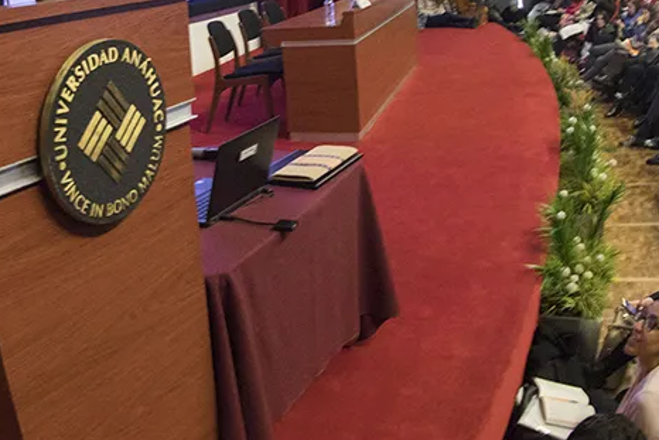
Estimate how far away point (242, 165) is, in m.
2.158
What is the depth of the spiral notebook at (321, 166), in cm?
242.2
